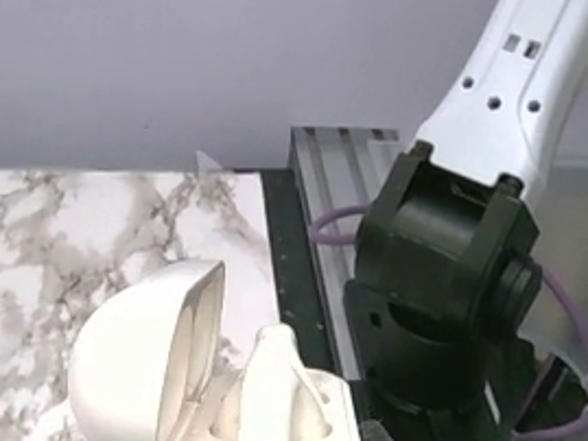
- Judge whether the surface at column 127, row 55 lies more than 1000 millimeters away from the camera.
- No.
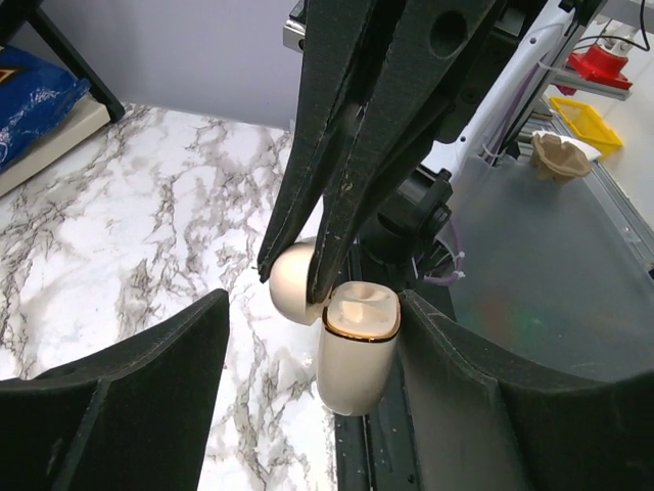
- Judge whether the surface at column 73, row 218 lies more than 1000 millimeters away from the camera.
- No.
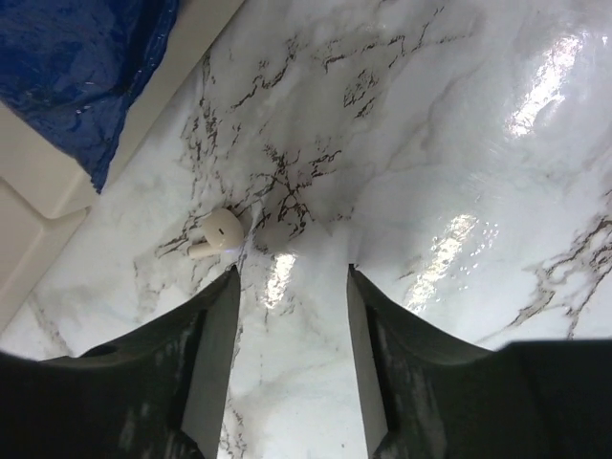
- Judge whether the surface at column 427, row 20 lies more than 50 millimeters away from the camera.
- Yes.
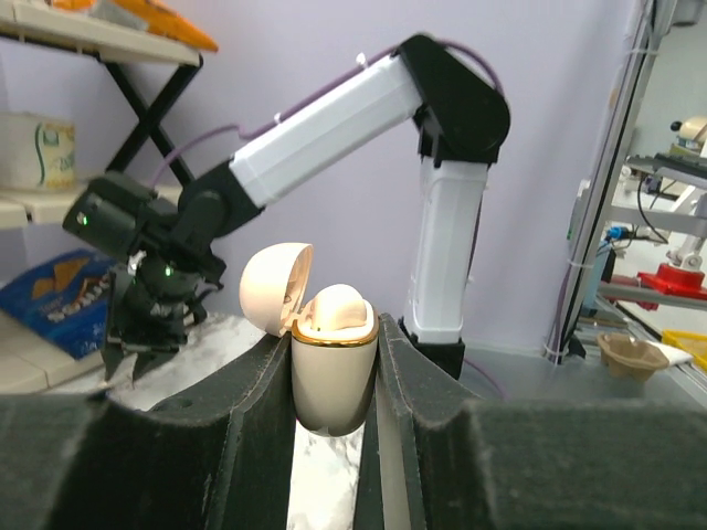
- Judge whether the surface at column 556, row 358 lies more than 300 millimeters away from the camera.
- Yes.
